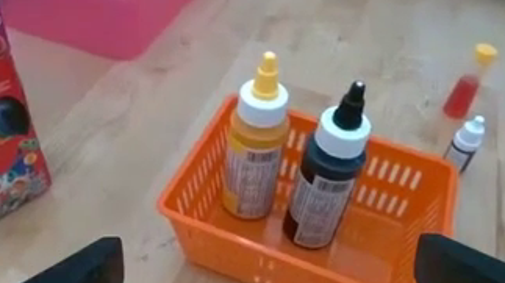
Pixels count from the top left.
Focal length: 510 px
Along the gripper's pointing direction, the orange plastic basket seen at (318, 246) lies ahead of the fingertips by 18.9 centimeters.
The arm's lateral step to align the jaws with the orange plastic basket seen at (318, 246) is 5.2 centimeters right.
